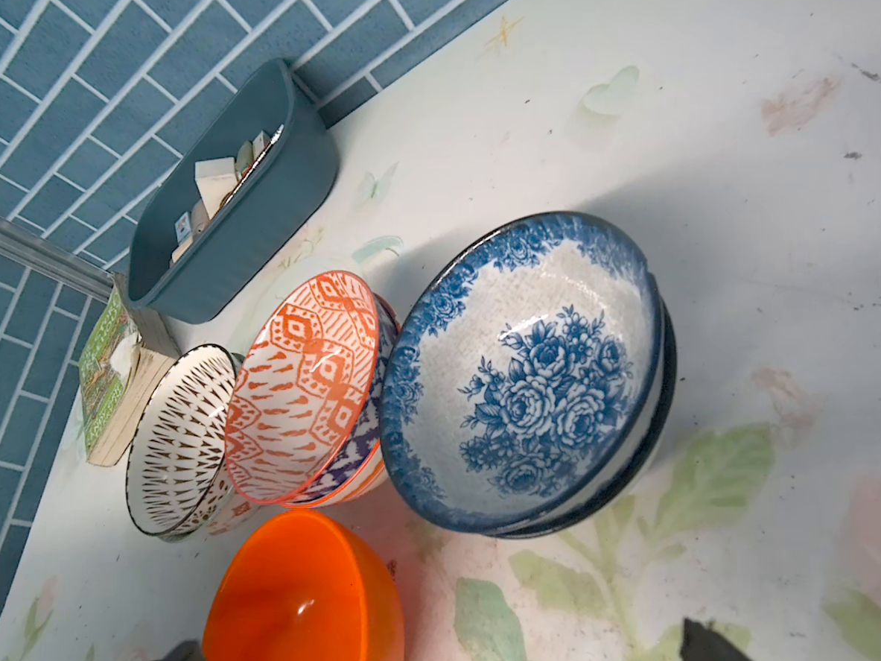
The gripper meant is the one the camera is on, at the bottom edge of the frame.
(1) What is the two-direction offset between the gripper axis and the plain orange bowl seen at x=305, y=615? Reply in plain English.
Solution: The in-plane displacement from the gripper axis to the plain orange bowl seen at x=305, y=615 amounts to 2.9 inches to the left and 5.9 inches down.
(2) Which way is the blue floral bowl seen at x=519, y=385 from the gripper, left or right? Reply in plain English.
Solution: Right for the blue floral bowl seen at x=519, y=385.
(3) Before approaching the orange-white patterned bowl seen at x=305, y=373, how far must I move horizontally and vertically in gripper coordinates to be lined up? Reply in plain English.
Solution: You'd move 3.2 inches to the left and 2.1 inches down.
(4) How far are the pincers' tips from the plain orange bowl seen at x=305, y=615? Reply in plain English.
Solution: 8.3 inches.
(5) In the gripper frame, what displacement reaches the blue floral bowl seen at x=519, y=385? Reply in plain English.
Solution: The hand-frame displacement from the fingertips to the blue floral bowl seen at x=519, y=385 is 1.5 inches to the right, 0.9 inches down and 5.7 inches forward.
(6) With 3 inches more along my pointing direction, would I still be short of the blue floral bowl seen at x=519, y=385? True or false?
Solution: true
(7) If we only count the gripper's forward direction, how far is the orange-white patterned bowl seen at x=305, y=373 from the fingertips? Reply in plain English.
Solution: 8.5 inches ahead.
